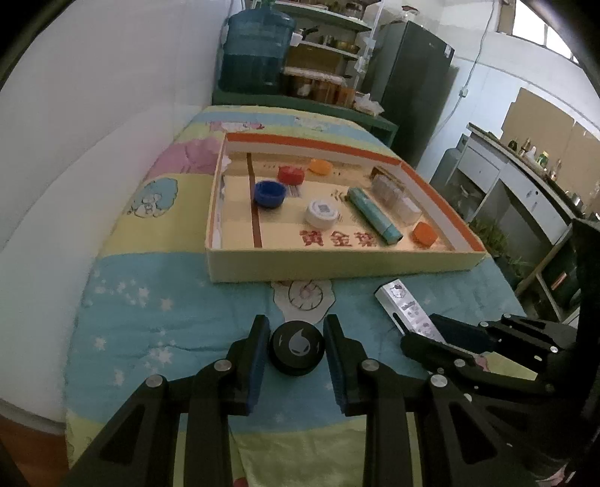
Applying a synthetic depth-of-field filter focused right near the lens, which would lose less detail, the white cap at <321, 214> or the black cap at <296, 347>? the black cap
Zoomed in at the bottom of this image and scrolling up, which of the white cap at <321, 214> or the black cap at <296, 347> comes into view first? the black cap
